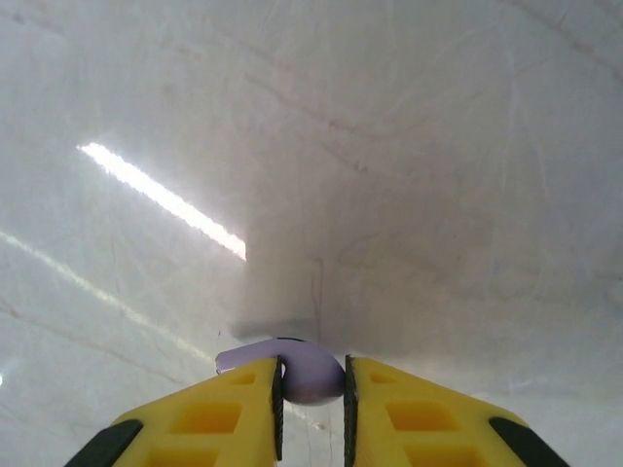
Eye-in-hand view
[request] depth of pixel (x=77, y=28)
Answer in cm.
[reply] 7.3 cm
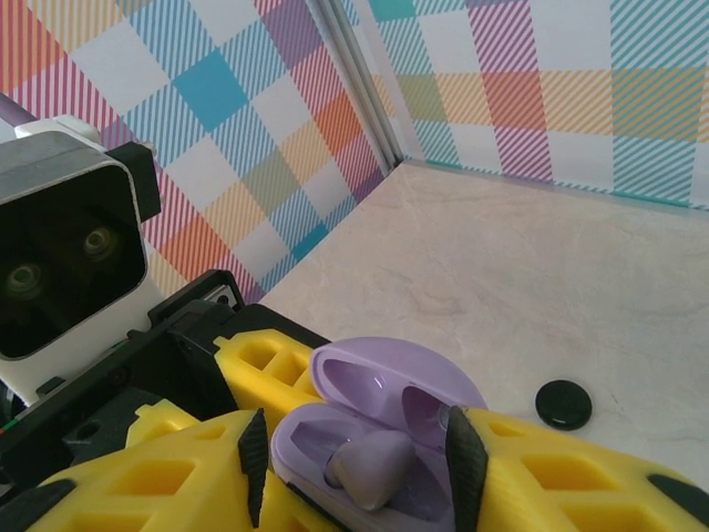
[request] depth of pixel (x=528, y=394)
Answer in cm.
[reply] 44.8 cm
